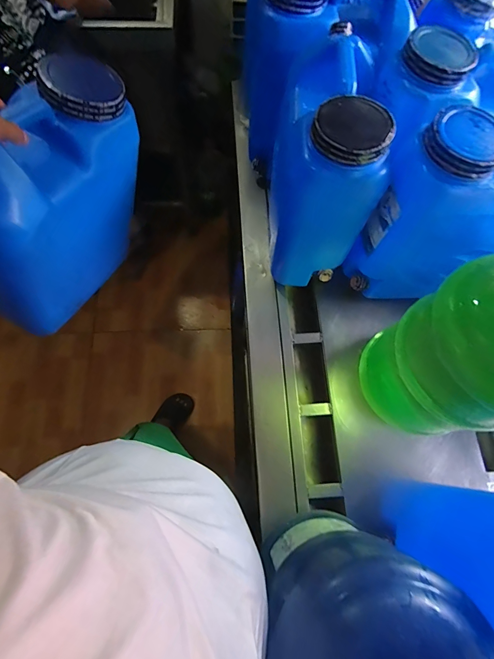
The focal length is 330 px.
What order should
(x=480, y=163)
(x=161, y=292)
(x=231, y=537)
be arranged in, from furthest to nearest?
(x=161, y=292) → (x=480, y=163) → (x=231, y=537)

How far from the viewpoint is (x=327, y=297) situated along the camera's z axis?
866 millimetres

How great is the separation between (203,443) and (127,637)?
51.59 inches

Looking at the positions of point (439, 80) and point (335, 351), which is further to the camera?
point (335, 351)

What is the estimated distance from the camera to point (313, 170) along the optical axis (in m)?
0.544

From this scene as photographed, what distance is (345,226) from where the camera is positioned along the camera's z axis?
0.672 meters

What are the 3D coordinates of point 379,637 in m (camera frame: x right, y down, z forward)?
(0.134, 0.313, 0.340)

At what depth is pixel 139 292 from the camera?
152.7cm

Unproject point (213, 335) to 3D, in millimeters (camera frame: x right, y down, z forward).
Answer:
(-154, 28, 1534)

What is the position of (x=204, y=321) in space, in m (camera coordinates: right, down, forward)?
(-0.198, -0.037, 1.547)

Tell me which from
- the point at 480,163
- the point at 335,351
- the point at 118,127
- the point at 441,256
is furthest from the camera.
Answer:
the point at 335,351

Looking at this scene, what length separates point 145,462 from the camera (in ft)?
1.323

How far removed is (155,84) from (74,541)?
3.612ft

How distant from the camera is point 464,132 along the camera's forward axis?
502mm

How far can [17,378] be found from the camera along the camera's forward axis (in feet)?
4.684

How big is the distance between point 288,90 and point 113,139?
34.7 centimetres

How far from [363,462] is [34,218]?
782mm

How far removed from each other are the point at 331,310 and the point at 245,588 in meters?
0.652

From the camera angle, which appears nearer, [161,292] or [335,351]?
[335,351]

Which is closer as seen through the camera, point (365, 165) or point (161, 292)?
point (365, 165)

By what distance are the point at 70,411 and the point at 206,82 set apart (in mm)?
1555

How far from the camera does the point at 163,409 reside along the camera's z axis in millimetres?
1338

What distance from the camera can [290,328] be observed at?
2.800ft
